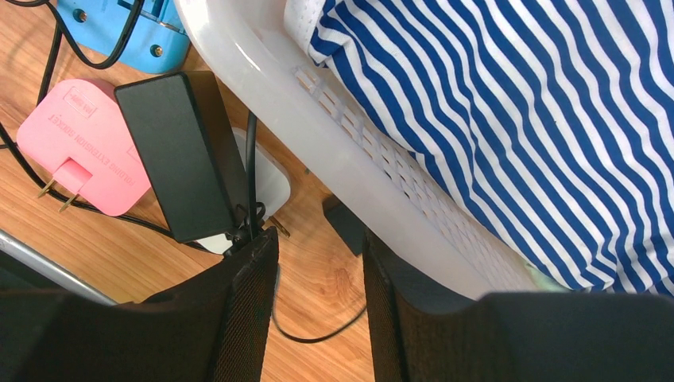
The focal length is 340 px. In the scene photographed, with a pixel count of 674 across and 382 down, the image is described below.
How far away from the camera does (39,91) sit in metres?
0.178

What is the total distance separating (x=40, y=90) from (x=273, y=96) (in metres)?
0.164

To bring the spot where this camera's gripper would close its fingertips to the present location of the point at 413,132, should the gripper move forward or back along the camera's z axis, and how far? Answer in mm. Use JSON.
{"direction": "forward", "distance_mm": 19}

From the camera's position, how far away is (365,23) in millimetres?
156

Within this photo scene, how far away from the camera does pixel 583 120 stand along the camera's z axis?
6.71 inches

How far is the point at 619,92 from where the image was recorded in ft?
0.542

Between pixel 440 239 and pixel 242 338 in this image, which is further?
pixel 440 239

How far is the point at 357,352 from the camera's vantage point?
0.255 metres

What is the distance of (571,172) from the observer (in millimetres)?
180

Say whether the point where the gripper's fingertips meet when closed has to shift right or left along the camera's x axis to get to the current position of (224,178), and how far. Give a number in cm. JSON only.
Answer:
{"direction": "left", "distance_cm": 4.1}

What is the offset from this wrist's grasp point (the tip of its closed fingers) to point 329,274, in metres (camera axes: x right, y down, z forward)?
(0.003, 0.038, 0.083)

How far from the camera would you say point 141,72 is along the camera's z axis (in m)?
0.181

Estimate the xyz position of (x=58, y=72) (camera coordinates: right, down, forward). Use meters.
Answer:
(-0.147, -0.062, 0.180)

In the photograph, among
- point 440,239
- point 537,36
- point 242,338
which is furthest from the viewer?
point 537,36

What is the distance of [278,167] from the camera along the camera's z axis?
194 mm

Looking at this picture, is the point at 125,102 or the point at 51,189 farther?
the point at 51,189

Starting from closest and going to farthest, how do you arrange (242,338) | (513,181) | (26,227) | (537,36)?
1. (242,338)
2. (537,36)
3. (513,181)
4. (26,227)

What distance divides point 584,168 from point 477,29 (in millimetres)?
93

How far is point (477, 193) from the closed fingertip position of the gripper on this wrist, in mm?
90

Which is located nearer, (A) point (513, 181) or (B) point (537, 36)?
(B) point (537, 36)

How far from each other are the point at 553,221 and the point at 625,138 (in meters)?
0.053

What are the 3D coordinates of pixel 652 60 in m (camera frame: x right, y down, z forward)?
(0.149, -0.060, 0.159)

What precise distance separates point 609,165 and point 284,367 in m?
0.244

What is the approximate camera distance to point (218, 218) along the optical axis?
150mm

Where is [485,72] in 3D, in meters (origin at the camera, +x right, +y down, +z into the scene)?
(0.073, -0.056, 0.164)

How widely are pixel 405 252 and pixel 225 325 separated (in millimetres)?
73

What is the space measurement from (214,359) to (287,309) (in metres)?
0.178
